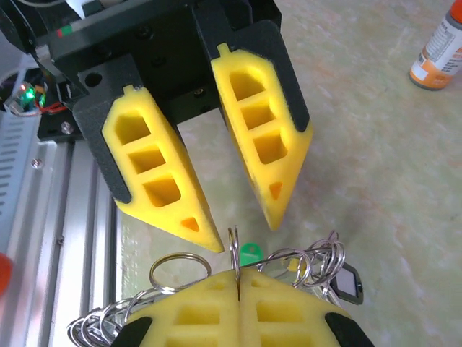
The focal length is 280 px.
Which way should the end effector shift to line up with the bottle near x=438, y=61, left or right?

right

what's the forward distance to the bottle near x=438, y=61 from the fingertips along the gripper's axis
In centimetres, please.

31.5 cm

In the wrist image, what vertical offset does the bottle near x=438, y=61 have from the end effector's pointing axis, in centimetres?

up 5.3 cm

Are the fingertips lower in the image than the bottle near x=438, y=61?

yes

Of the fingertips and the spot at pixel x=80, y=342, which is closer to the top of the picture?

the fingertips

